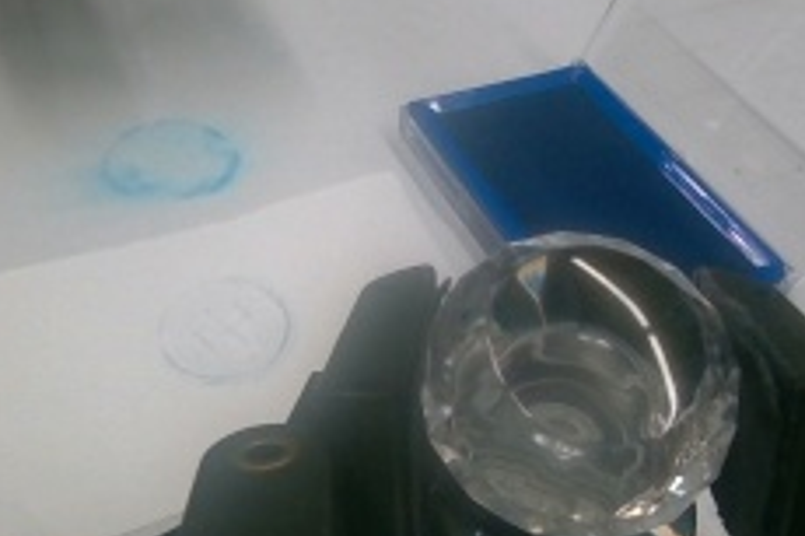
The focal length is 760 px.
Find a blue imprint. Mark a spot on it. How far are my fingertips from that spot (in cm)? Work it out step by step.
Where the fingertips would meet: pixel (562, 366), depth ≈ 11.2 cm
Blue imprint: pixel (173, 159), depth ≈ 28.1 cm
Forward = object depth - fingertip depth = 28.1 - 11.2 = 16.9 cm
Right of the fingertips ≈ -13.1 cm
Down from the fingertips ≈ -6.4 cm
Total distance = √(forward² + right² + down²) = √(16.9² + (-13.1)² + (-6.4)²) = 22.3 cm
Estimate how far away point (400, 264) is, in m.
0.26
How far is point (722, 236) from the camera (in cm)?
26.9
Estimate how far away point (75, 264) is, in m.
0.24
